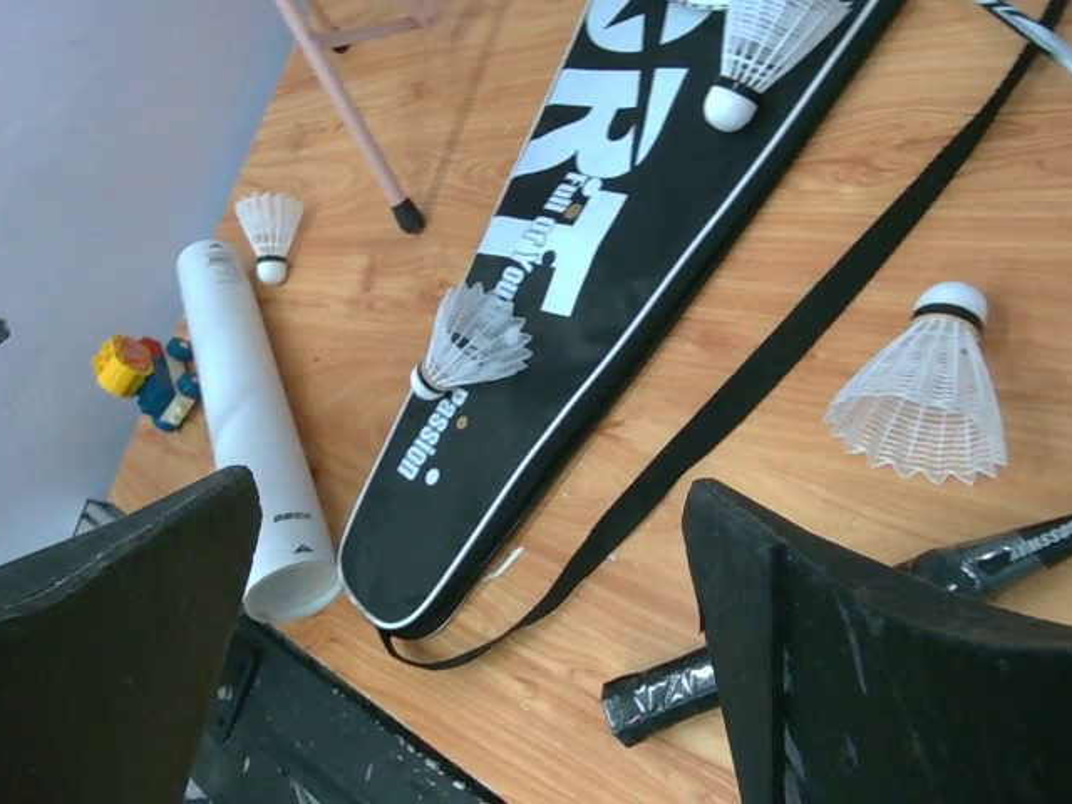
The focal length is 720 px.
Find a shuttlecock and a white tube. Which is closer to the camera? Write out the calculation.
Shuttlecock: pixel (915, 417), depth ≈ 26.4 cm
White tube: pixel (293, 582), depth ≈ 47.2 cm
Depths: 26.4 < 47.2
Closer: shuttlecock
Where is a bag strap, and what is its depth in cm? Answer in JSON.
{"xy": [783, 350], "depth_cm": 34.8}
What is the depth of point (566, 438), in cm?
39.9
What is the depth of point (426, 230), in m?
0.568
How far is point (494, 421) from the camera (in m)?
0.434
